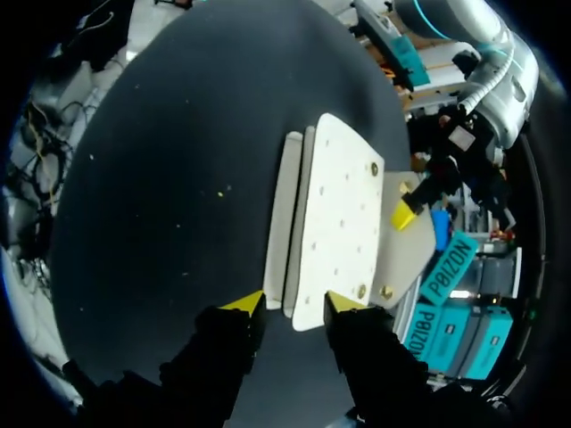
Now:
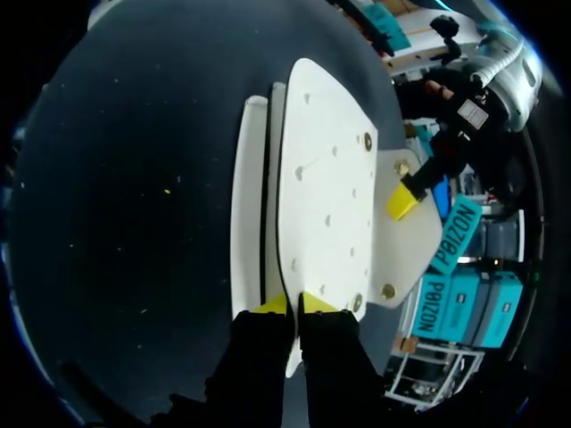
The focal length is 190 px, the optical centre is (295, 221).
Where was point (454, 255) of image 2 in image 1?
[447, 287]
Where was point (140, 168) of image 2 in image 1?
[205, 173]
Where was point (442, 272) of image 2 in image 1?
[433, 302]
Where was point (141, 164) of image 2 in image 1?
[206, 170]
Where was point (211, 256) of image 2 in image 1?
[246, 245]
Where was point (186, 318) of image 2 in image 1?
[217, 288]
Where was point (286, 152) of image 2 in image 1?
[311, 183]
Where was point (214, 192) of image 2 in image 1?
[255, 200]
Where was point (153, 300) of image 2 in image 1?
[196, 270]
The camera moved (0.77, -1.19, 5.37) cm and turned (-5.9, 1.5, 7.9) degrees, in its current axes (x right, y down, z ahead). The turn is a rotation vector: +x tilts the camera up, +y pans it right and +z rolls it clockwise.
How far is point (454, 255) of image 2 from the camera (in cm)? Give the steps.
In image 1: (447, 287)
Lens distortion: too large to triangulate
Depth by eye ≈ 59.8 cm
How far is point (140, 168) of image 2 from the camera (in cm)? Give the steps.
In image 1: (205, 173)
Lens distortion: too large to triangulate
Depth by eye ≈ 8.0 cm
